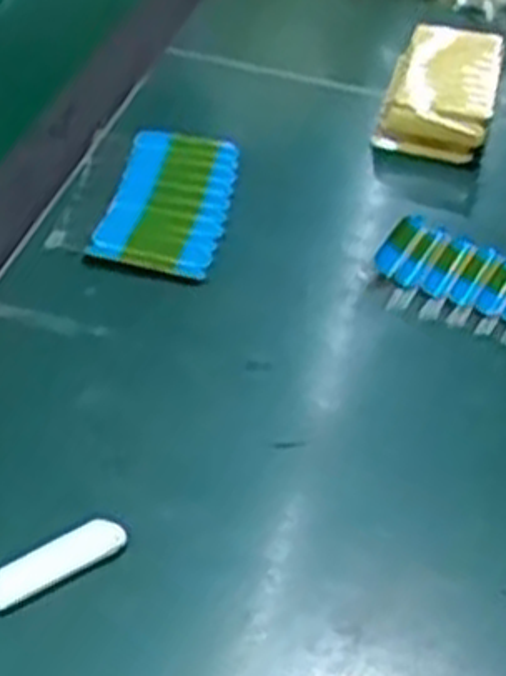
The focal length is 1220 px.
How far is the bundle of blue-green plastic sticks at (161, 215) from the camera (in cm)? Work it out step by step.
Edge pixels: (179, 133), (146, 270)
Physical span ≈ 7.9 cm
Apparent span = √((179 − 146)² + (270 − 133)²) = 141 px
Depth = focal length × physical span ÷ apparent span = 1220 × 7.9 ÷ 141 = 68.4 cm
